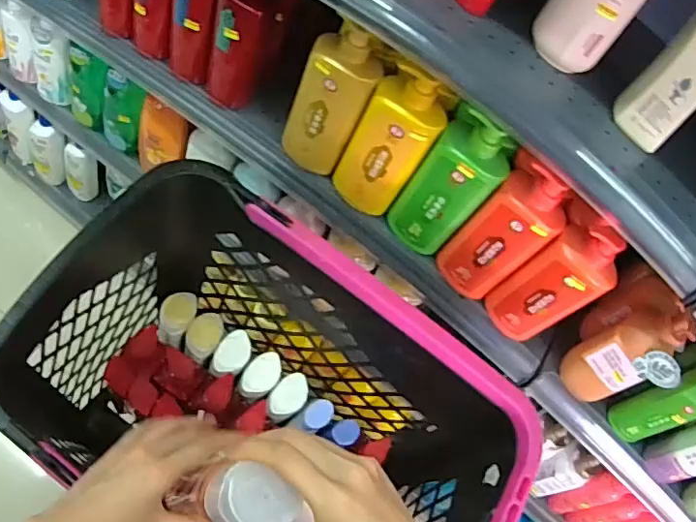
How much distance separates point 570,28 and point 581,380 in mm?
493

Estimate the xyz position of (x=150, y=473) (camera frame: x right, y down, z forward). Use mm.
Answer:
(-141, 157, 399)

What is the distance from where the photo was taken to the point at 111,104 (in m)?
1.005

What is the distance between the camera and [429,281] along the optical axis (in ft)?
2.774

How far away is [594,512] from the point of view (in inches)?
39.30

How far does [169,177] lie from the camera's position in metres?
0.603

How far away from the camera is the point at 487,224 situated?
2.305ft

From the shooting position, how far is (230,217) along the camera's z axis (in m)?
0.673

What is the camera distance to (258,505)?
13.32 inches

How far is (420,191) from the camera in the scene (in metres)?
0.727

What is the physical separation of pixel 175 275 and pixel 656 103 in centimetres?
64.6

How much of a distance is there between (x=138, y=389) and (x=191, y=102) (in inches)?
16.92

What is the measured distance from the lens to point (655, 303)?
69.1cm

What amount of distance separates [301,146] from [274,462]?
0.542 meters

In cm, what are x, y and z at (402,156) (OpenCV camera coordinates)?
(6.8, -12.4, 70.5)

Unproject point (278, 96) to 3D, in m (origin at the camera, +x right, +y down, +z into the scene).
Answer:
(-0.096, -0.242, 0.850)

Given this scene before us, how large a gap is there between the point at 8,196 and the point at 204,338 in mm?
1498
